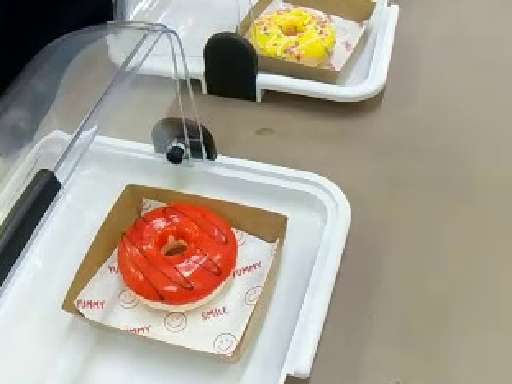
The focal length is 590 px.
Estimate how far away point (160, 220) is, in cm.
46.9
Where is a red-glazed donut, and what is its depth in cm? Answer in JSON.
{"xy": [176, 253], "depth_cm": 45.9}
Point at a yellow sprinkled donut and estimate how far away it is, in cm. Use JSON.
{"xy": [297, 35], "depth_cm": 61.2}
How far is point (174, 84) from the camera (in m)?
0.455
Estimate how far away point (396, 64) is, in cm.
62.2
